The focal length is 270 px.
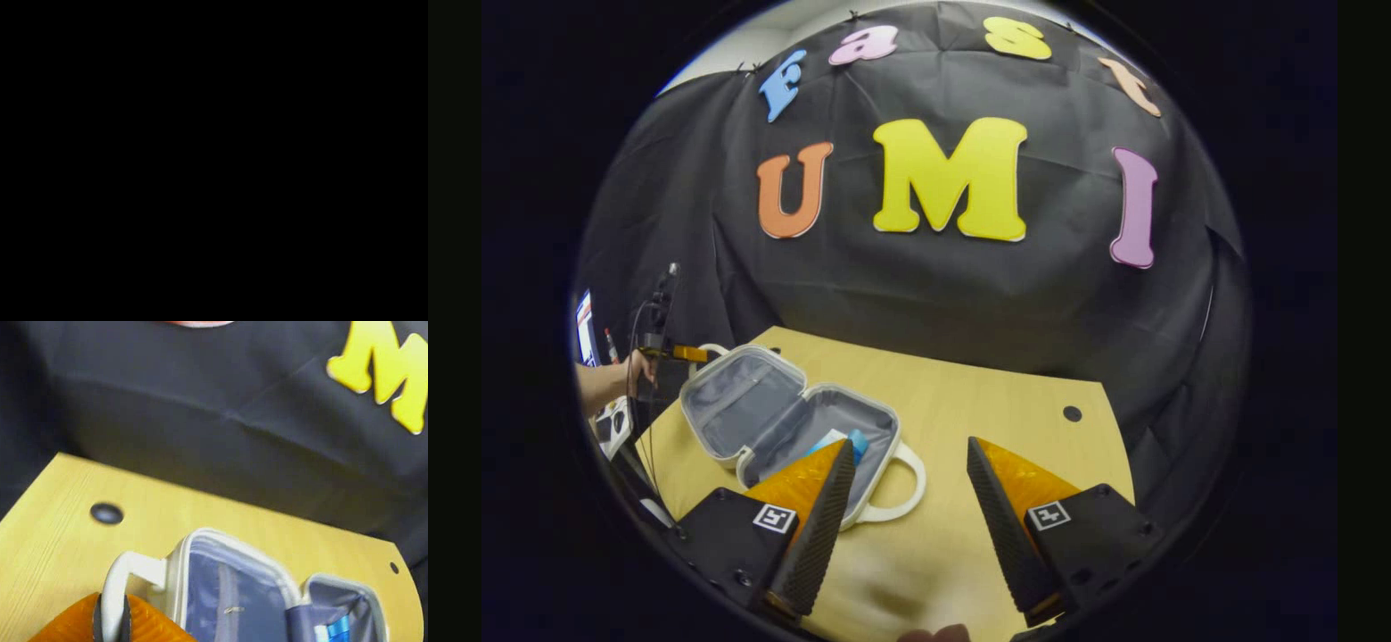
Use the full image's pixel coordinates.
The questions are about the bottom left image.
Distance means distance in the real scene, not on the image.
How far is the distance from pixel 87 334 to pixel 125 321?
0.07m

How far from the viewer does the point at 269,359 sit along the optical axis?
0.40m

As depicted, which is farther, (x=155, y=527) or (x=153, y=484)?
(x=153, y=484)

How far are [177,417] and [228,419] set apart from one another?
0.292 feet

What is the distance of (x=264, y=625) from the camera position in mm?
249

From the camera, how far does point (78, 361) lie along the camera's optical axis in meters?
0.33

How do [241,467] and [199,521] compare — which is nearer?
[199,521]

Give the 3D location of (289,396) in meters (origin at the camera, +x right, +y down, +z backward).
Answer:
(0.148, -0.166, -0.441)

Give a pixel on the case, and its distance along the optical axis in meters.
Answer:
[236,598], 0.249 meters

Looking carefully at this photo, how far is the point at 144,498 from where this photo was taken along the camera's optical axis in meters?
0.43

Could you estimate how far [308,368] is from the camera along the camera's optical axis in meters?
0.42

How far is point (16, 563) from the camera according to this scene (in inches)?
8.40

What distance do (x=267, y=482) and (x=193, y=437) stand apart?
19.0 centimetres

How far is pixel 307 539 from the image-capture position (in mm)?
553

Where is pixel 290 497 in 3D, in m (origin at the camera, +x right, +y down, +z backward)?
(0.174, 0.038, -0.568)

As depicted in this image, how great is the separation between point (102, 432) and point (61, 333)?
20.9 cm

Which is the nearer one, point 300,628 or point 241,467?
point 300,628

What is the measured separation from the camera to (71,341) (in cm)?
30.9
